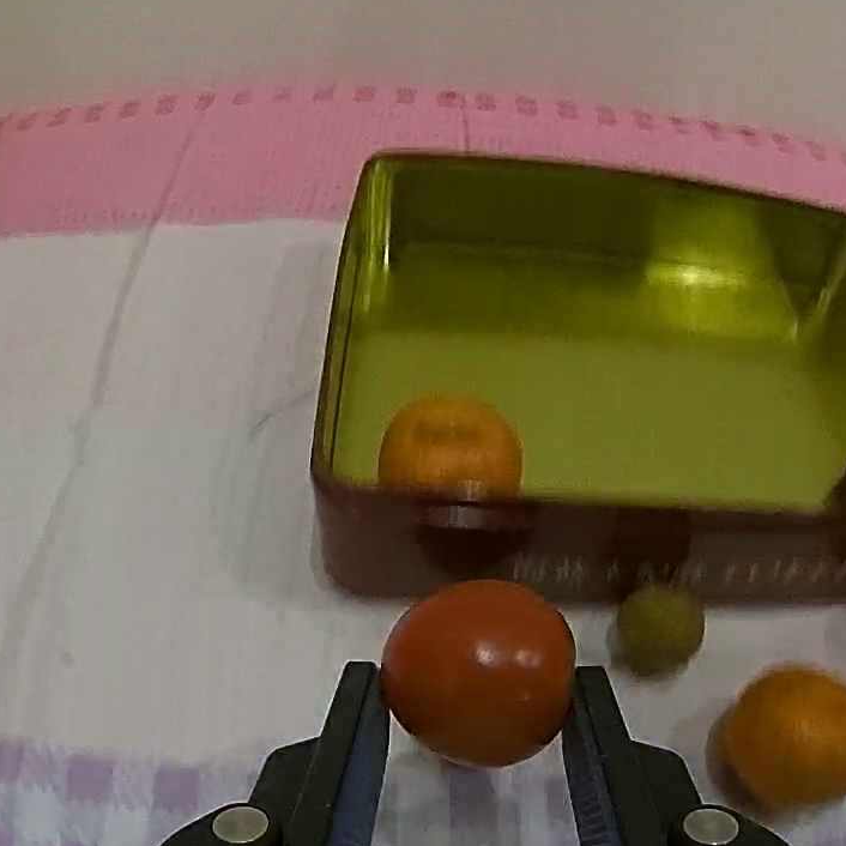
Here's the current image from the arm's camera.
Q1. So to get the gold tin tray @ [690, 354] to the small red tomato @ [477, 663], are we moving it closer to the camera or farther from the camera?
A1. Closer

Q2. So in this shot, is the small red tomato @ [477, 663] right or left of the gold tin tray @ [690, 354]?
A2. Left

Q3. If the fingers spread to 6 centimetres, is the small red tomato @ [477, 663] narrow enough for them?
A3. Yep

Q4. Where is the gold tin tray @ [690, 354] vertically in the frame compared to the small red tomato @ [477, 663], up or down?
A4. Up

